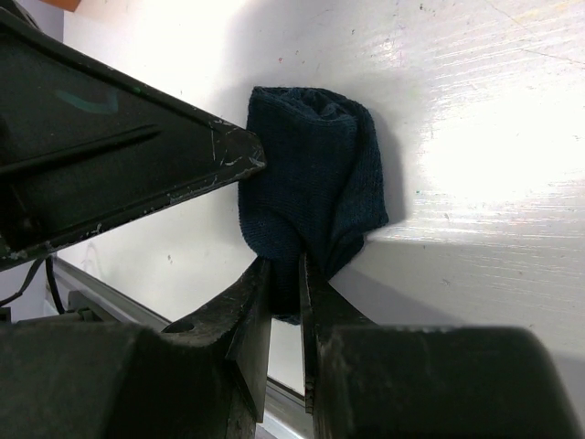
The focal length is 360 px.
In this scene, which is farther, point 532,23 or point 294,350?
point 294,350

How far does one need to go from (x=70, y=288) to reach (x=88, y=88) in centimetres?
39.9

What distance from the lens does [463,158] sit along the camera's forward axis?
0.106 meters

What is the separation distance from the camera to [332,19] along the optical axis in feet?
0.469

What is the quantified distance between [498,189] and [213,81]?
16.6 cm

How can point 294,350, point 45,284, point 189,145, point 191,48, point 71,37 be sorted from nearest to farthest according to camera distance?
1. point 189,145
2. point 294,350
3. point 191,48
4. point 71,37
5. point 45,284

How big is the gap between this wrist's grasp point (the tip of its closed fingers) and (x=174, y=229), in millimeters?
122

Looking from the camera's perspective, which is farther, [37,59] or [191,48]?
[191,48]

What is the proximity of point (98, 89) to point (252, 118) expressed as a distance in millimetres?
51

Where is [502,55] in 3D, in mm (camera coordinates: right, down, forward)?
(56, -45, 99)

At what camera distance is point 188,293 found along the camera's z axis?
22.6 cm

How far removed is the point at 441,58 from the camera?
0.111 metres

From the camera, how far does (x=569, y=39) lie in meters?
0.088

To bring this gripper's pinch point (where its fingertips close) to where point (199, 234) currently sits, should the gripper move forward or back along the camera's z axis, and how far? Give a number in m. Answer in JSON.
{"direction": "forward", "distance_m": 0.067}

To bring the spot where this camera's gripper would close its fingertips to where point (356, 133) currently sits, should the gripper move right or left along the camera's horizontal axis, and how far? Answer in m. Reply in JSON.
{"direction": "right", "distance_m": 0.025}

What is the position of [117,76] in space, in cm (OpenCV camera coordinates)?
(-5.4, -4.2, 10.5)

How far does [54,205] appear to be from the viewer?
0.101m

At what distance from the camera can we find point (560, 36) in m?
0.089

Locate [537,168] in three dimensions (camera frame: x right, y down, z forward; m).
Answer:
(0.062, -0.013, 0.093)

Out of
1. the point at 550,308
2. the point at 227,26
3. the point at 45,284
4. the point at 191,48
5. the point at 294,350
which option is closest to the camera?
the point at 550,308

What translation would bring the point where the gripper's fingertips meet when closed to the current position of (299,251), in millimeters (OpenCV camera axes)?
(5, -6, -16)

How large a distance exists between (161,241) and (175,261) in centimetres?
2.6

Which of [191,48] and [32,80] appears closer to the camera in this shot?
[32,80]

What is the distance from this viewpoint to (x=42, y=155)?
99 millimetres

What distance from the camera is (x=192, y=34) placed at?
0.225 metres

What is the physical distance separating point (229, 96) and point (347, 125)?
0.095 m

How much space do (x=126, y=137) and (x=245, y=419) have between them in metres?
0.085
